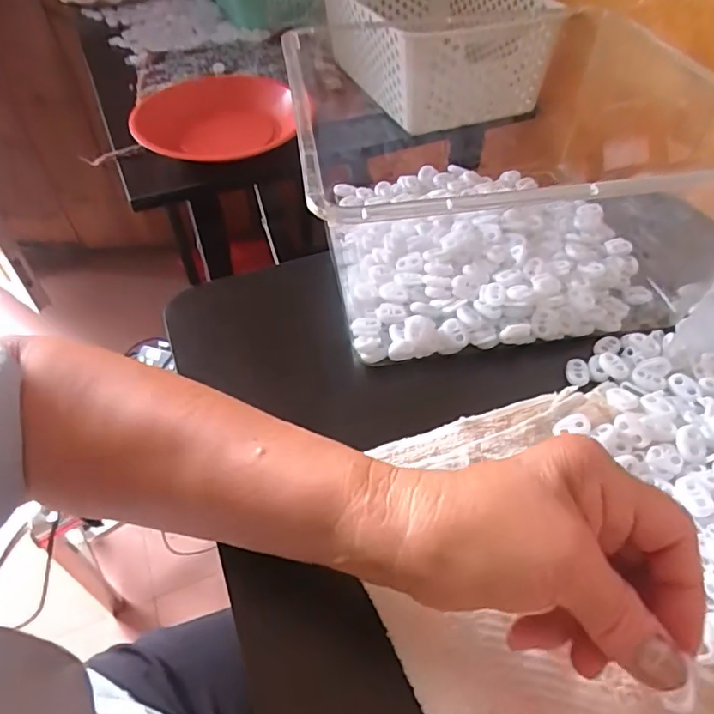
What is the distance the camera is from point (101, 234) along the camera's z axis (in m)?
1.584

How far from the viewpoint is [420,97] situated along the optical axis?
58.9 centimetres

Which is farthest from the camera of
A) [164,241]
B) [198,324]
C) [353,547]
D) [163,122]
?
[164,241]

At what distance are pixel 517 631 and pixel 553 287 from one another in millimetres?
253

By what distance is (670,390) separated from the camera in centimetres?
35.7

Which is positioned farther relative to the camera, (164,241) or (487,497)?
(164,241)

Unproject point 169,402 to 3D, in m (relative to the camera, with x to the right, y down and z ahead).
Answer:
(-0.092, 0.022, 0.269)

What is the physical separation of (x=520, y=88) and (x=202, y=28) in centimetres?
55.4

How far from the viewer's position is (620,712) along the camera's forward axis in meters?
0.246

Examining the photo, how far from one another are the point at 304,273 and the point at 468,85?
321 mm

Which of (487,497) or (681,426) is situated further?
(681,426)

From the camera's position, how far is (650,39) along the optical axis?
47.8cm

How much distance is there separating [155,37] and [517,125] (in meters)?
0.617

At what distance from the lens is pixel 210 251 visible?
2.070ft

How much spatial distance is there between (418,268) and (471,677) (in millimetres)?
277

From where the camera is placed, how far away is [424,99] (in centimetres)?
59.3

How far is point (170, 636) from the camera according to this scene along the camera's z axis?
46.0cm

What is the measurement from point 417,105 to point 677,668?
1.854 ft

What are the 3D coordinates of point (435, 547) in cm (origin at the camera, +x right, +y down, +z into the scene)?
(2.9, 6.9, 20.2)

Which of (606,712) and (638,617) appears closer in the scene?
(638,617)

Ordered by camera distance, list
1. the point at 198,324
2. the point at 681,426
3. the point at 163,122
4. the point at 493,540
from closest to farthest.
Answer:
the point at 493,540, the point at 681,426, the point at 198,324, the point at 163,122

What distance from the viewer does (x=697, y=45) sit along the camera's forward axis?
457mm

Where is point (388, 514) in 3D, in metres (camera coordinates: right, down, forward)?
(0.012, 0.060, 0.212)
